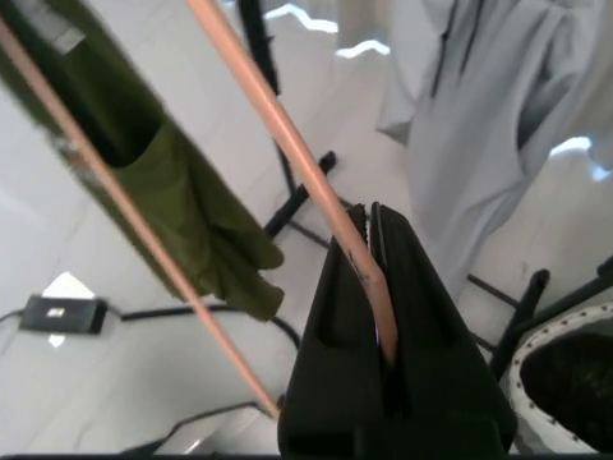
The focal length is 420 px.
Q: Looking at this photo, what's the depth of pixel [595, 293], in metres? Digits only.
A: 0.681
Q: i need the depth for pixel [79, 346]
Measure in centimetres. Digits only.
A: 116.1
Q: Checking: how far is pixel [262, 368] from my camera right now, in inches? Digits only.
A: 43.0
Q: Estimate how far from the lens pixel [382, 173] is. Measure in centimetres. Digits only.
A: 132.8
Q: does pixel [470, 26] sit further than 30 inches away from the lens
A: Nope
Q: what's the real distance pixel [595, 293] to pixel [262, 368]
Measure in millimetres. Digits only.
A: 785
